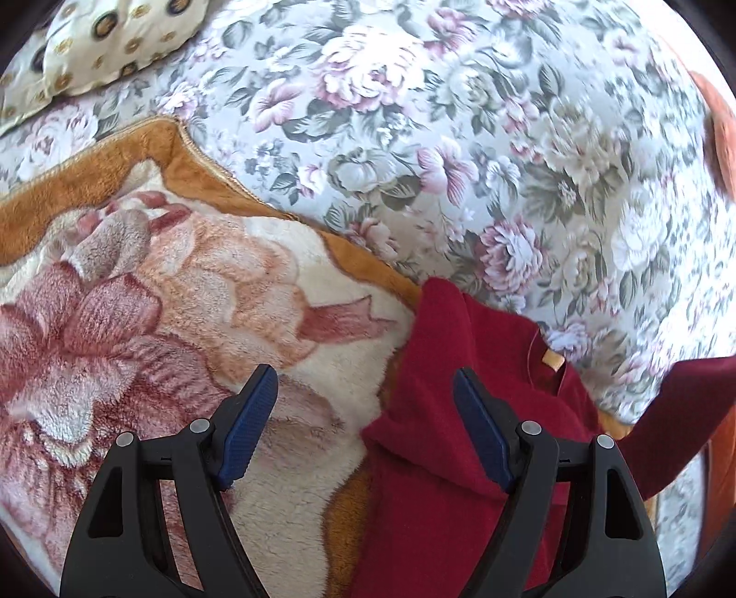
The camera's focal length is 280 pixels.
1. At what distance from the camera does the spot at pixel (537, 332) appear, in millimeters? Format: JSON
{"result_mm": 288}
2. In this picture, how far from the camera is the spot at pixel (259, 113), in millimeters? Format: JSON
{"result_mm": 250}
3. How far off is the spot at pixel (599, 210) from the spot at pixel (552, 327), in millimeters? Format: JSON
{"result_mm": 156}
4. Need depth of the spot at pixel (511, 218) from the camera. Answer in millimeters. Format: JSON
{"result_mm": 255}
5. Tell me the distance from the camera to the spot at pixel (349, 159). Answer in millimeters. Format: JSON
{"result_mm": 261}
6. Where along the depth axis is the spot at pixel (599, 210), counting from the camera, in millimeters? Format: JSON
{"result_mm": 235}
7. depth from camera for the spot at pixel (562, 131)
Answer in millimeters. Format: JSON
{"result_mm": 216}
